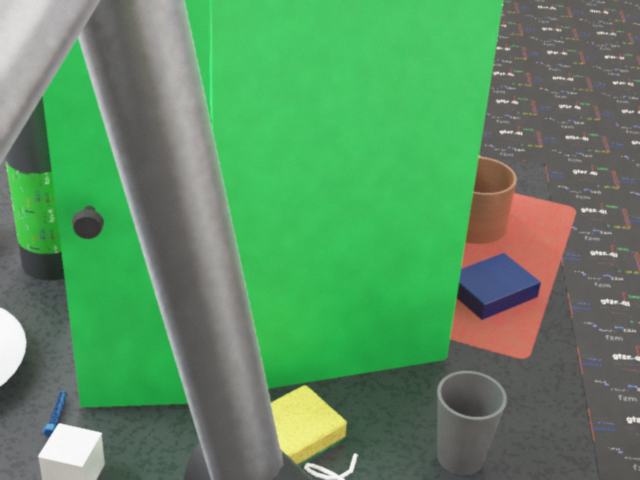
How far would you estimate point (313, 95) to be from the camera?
915 mm

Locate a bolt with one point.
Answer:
[55, 415]

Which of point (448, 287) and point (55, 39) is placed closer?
point (55, 39)

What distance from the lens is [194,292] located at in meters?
0.658

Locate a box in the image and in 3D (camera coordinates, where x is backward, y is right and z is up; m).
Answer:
(496, 286), at (-1.230, 0.208, -0.055)

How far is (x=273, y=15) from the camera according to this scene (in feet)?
2.824

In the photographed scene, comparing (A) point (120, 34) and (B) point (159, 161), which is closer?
(A) point (120, 34)

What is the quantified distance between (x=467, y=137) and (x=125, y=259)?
1.118 ft

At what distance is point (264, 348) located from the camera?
1.073 metres

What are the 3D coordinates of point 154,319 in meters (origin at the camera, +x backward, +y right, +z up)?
(-1.010, -0.160, -0.077)

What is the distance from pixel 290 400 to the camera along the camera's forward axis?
1057mm

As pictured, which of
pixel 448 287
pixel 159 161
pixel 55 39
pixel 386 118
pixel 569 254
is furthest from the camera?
pixel 569 254

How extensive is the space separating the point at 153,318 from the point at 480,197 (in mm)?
482

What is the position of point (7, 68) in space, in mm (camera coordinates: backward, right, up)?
(-455, -136, 75)

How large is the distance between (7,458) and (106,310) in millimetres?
176

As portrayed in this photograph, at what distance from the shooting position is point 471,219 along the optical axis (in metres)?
1.322

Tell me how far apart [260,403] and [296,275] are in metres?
0.285

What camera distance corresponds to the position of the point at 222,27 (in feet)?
2.803

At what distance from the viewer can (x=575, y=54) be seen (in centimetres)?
388.0
